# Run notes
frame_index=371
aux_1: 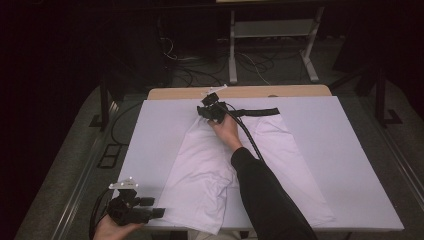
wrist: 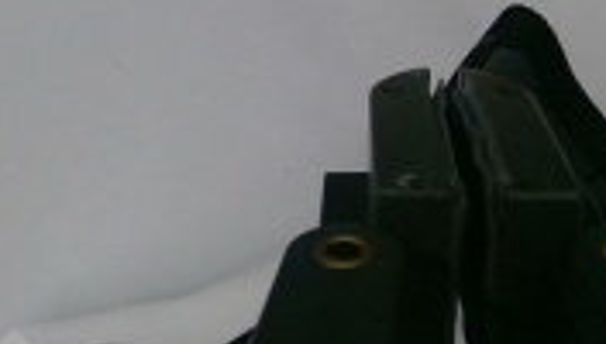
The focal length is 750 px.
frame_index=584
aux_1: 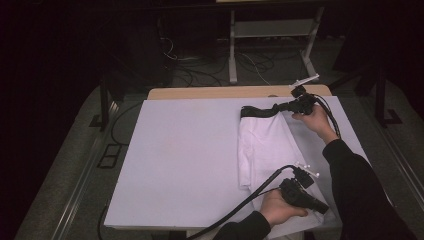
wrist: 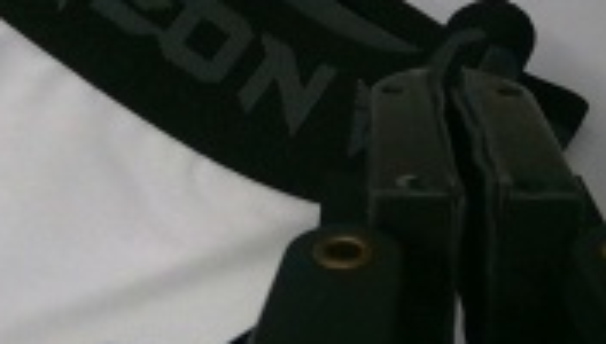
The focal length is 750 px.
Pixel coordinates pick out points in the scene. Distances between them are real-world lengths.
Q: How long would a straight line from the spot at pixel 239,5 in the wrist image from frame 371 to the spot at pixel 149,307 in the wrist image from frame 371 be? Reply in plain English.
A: They're about 84 mm apart.
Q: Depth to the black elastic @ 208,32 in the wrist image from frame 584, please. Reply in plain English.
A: 143 mm from the camera.
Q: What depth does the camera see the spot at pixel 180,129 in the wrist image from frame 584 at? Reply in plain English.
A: 143 mm.
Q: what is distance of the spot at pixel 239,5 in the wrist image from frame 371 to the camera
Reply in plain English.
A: It's about 200 mm away.
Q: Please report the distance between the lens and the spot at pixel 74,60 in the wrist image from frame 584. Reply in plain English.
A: It's roughly 144 mm from the lens.
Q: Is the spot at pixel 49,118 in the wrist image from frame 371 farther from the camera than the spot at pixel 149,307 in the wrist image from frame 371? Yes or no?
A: yes
